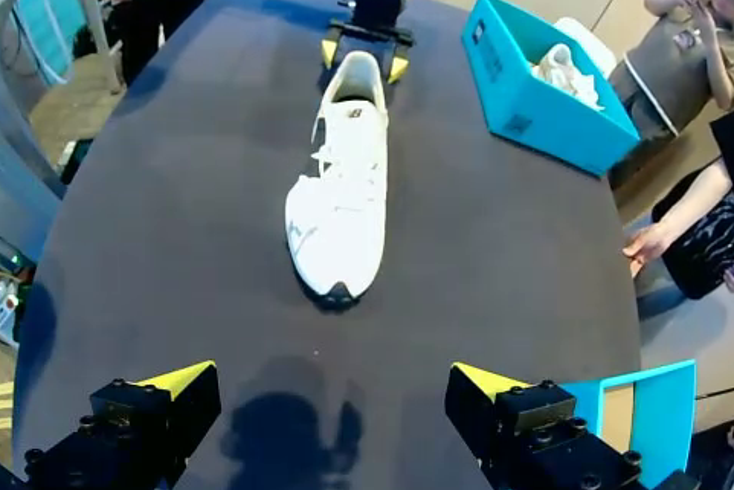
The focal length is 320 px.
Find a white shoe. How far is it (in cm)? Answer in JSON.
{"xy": [338, 200], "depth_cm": 30.3}
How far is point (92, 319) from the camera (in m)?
0.29
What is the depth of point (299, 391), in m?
0.30
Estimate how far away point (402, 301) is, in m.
0.35
